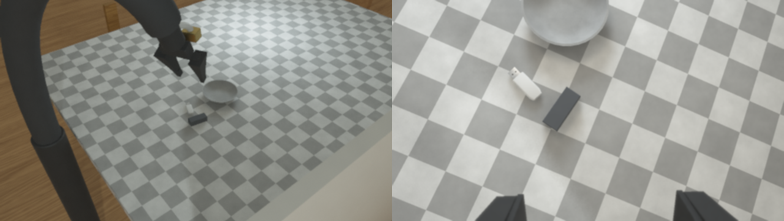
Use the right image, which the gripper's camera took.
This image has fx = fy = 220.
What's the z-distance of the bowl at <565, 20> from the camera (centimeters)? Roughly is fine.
31 cm.
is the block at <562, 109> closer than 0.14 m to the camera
Nope.
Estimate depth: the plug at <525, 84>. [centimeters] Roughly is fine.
29 cm.
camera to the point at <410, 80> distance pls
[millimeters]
282 mm.
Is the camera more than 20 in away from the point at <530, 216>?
Nope.
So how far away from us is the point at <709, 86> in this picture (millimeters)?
315 mm.
